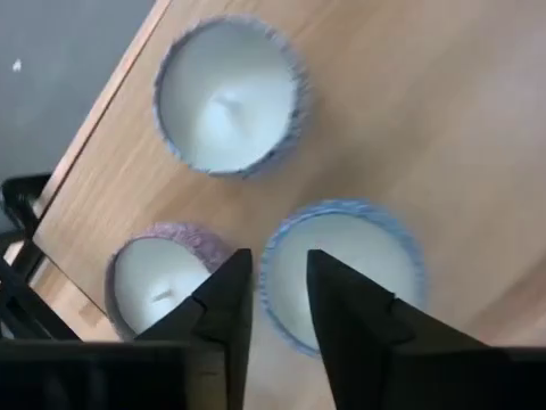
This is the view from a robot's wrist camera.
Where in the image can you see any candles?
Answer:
column 225, row 97
